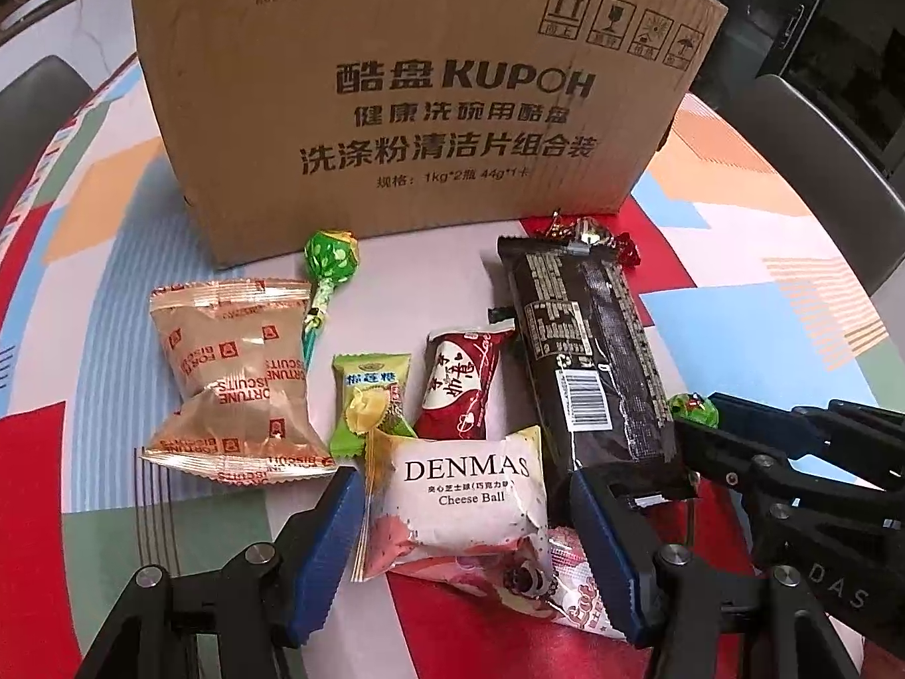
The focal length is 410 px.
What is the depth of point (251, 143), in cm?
11.7
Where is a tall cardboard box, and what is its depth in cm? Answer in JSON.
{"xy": [417, 99], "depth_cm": 12.6}
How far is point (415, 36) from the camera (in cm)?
10.1
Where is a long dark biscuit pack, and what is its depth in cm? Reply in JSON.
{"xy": [594, 371], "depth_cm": 14.1}
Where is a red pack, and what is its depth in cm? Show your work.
Position in the image: (464, 385)
Edges: (428, 376), (489, 388)
Apparent size = √((489 - 428)² + (388 - 376)²) = 62 px
Actual size ≈ 2.2 cm
Depth = focal length · actual size / apparent size = 410 · 2.2 / 62 = 14.5 cm
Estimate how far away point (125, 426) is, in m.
0.13
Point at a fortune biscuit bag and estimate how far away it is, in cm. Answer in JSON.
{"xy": [235, 385], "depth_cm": 11.2}
